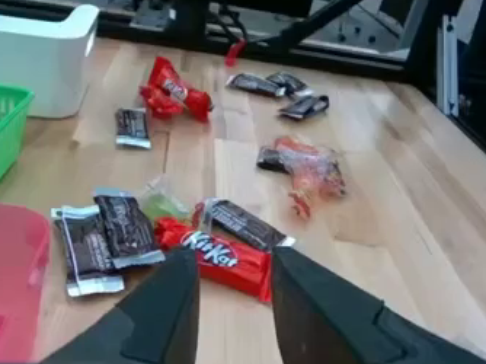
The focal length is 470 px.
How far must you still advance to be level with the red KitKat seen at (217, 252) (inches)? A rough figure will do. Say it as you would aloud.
Seven inches
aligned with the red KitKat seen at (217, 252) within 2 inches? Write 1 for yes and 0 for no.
0
